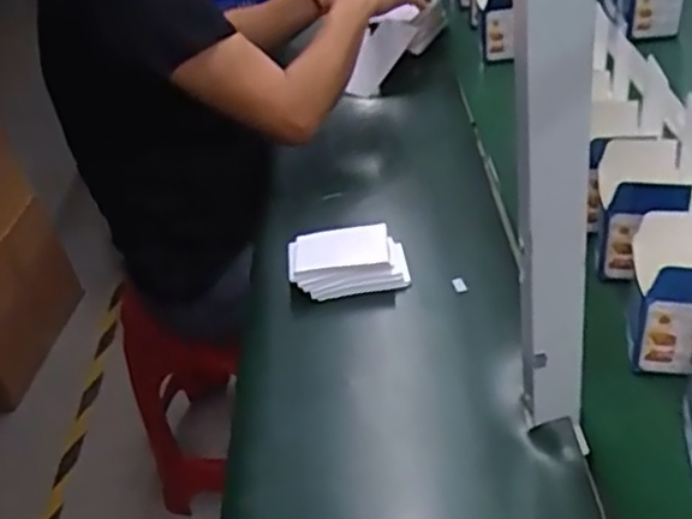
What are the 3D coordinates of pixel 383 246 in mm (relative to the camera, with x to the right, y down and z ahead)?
(42, -14, 845)

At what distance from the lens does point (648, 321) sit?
25.97 inches

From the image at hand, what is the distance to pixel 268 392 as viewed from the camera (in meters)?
0.76

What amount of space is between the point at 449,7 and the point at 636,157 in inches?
30.37

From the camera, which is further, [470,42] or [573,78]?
[470,42]

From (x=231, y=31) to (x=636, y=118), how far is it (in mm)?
478

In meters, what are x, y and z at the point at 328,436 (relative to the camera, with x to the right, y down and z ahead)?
(-0.016, 0.164, 0.712)

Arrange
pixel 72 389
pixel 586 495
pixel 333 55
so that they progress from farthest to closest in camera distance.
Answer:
pixel 72 389 → pixel 333 55 → pixel 586 495

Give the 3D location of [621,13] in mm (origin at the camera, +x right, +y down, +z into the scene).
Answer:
(420, -374, 1169)

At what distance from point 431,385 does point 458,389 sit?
26 millimetres

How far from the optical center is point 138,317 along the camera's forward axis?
1.25 metres

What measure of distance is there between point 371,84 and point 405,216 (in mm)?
274

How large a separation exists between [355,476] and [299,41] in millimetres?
741

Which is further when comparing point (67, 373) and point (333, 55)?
point (67, 373)

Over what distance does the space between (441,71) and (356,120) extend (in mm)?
221

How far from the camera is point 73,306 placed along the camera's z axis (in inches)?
74.01

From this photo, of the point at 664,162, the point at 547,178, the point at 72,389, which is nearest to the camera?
the point at 547,178

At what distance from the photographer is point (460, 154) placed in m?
1.02

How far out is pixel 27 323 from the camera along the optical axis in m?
1.79

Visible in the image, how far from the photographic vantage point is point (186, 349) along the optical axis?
1.26m

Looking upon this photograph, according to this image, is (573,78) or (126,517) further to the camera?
(126,517)

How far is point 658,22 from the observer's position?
1136 mm

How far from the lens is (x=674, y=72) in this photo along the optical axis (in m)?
1.19
